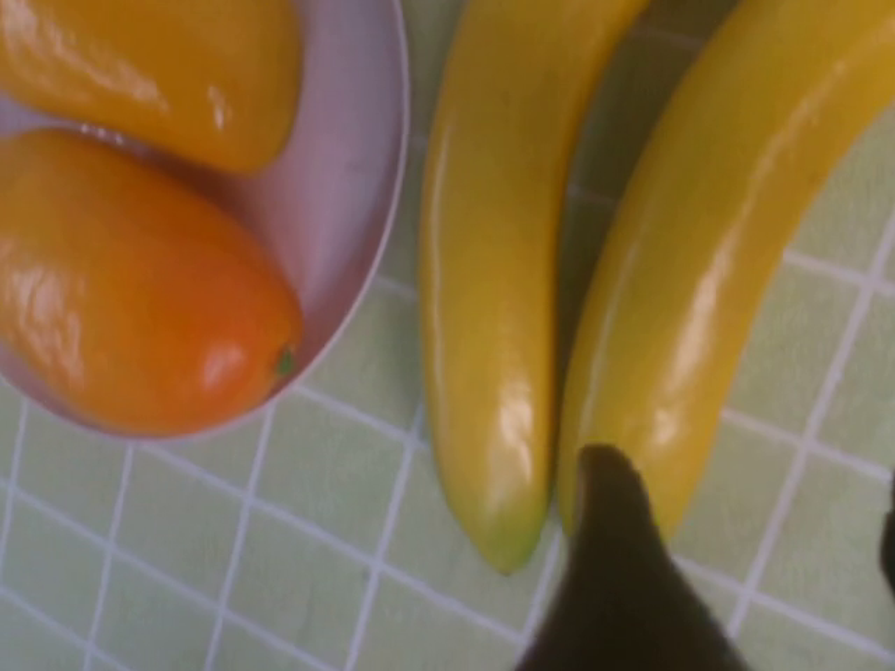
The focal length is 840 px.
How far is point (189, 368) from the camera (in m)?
0.207
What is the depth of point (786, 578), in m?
0.206
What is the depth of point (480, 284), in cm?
20.1
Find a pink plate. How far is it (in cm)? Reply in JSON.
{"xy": [322, 208], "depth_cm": 23.8}
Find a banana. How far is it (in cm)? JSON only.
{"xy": [790, 80], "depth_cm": 16.4}
